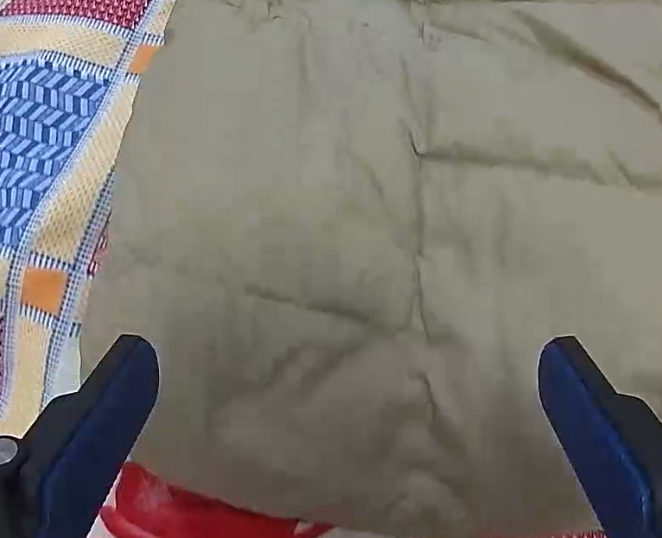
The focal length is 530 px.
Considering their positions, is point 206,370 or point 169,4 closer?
point 206,370

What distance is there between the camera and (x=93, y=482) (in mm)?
81

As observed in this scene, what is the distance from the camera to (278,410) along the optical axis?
157mm

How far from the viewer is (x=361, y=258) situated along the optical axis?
16.1 centimetres

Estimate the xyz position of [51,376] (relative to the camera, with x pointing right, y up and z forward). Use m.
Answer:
(-0.111, -0.046, 0.191)

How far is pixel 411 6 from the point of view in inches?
7.88

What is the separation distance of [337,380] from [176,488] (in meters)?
0.083

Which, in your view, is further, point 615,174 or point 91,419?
point 615,174

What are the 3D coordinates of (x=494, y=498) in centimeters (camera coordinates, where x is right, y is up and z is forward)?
(5.1, -7.5, 15.6)

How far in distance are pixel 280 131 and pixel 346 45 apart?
0.157 ft

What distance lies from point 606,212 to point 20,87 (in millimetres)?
262

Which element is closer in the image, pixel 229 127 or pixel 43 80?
pixel 229 127

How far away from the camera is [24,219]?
19.6cm

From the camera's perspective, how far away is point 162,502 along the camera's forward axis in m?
0.184

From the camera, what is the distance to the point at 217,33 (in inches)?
7.46

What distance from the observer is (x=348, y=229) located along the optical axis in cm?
16.2

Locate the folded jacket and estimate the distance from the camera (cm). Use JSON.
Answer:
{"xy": [515, 167], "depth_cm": 16.9}

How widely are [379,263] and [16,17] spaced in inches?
9.53
